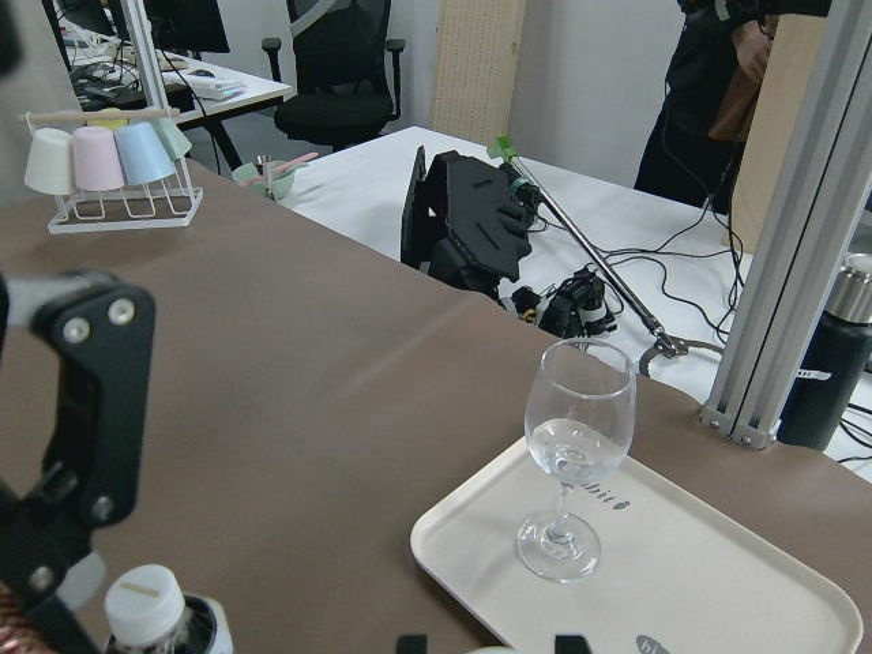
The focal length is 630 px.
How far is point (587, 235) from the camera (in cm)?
123.9
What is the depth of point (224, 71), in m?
2.30
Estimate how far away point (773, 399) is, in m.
0.59
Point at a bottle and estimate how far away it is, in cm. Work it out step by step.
Location: (153, 616)
Opposite edges: (105, 609), (221, 609)
Size in pixels = 221 - 105 = 116 px
Real size ≈ 5.3 cm
Depth = focal length · real size / size in pixels = 630 · 5.3 / 116 = 28.8 cm
